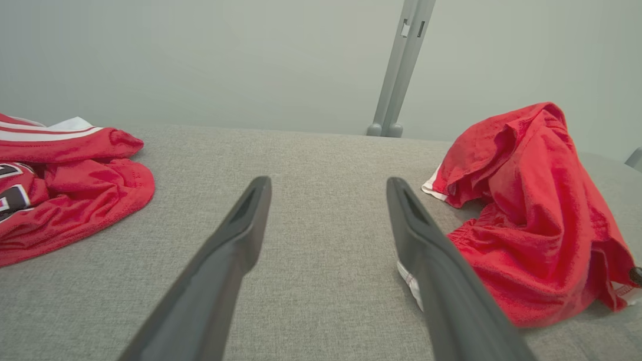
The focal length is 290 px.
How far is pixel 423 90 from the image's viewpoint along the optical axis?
2.330 feet

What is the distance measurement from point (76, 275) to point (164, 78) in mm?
520

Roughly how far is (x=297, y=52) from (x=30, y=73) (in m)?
0.554

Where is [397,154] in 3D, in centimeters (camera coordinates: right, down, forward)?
(10.5, -3.6, 39.5)

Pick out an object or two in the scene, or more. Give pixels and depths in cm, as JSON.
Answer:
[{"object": "garment", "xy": [532, 221], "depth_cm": 20.6}]

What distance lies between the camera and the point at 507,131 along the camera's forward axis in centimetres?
24.5

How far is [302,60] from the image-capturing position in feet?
2.032

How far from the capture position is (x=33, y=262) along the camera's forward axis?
201mm

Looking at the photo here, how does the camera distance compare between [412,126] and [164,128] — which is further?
[412,126]

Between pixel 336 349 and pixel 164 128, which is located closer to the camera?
pixel 336 349

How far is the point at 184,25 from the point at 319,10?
0.267 meters

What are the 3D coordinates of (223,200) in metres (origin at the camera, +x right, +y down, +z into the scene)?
(-0.092, 0.019, 0.273)

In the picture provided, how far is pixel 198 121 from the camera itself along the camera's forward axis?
26.51 inches

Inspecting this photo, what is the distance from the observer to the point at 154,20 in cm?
53.1

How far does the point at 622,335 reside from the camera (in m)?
0.221

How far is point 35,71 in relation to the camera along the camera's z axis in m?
0.551

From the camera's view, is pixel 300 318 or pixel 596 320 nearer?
pixel 300 318

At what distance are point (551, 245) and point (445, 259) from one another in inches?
6.73
